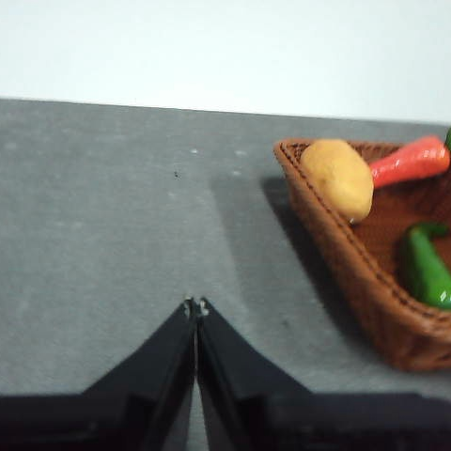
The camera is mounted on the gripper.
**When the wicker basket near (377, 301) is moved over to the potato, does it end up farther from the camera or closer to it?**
farther

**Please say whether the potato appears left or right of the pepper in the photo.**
left

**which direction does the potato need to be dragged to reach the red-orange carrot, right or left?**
right

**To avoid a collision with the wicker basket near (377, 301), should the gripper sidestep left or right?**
left

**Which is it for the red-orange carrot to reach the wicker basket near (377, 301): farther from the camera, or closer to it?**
closer

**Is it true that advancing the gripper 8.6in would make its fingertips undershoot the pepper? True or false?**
false

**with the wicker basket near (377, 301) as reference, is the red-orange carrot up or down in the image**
up

